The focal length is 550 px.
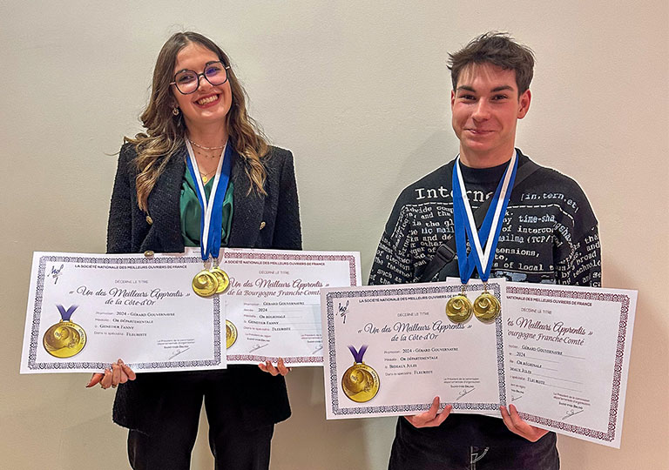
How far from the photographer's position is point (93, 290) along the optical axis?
4.50 ft

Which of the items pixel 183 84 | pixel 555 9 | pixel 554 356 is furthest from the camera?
pixel 555 9

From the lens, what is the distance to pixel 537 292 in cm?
125

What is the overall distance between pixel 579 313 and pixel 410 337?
1.25ft

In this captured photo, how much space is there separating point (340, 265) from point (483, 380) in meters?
0.44

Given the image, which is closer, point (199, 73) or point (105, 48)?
point (199, 73)

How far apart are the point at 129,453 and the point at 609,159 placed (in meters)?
1.76

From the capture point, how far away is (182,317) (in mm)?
1380

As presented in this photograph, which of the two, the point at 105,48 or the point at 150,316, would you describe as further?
the point at 105,48

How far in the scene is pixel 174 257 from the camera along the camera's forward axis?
1.39 meters

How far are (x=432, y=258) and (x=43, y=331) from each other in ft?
3.24

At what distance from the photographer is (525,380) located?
4.16 feet

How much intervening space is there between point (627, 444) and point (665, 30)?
1.38 metres

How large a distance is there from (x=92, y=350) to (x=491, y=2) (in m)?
1.62

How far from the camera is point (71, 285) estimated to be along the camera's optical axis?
4.48ft

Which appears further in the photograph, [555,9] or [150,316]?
[555,9]

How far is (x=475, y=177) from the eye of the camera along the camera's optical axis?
4.66 feet

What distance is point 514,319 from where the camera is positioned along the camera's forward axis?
1.27m

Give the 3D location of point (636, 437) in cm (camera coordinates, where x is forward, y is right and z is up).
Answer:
(186, 102, -69)

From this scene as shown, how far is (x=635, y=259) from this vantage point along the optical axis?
183 centimetres

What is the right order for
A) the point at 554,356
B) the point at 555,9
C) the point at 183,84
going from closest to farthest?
the point at 554,356, the point at 183,84, the point at 555,9

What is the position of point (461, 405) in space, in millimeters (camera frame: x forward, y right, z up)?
(1298, 300, -402)

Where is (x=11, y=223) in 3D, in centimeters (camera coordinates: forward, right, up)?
(193, -113, 4)
